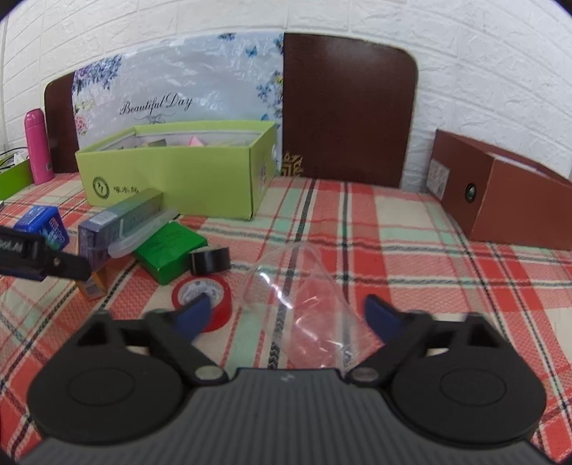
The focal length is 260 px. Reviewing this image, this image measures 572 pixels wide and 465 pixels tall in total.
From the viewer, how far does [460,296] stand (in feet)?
0.70

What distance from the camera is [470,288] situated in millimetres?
220

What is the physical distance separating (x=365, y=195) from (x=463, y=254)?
0.16m

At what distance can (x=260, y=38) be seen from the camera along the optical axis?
33.8cm

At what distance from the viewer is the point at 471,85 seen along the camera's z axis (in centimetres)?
33.4

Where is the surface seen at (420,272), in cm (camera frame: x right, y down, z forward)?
(13.5, 4.1, 24.2)

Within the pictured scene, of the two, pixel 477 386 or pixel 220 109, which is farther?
pixel 220 109

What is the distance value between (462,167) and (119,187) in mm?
470

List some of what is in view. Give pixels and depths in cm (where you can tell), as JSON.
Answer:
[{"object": "clear plastic cup", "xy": [304, 286]}, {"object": "red tape roll", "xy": [221, 297], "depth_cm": 19.2}, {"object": "dark headboard", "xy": [346, 107], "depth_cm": 37.9}, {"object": "black tape roll", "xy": [211, 259], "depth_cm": 21.4}, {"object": "brown box", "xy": [500, 200], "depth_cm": 24.6}]

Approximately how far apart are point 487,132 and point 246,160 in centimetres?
44.5

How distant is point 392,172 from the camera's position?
0.42m

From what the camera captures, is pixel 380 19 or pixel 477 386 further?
pixel 380 19

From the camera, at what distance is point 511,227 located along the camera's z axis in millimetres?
261

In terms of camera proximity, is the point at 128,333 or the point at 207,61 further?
the point at 207,61

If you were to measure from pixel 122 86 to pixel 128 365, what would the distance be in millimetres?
544

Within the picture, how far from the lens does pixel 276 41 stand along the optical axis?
0.34 m

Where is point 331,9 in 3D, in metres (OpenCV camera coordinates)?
(0.073, -0.360, 0.315)

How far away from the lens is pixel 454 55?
31.5 centimetres
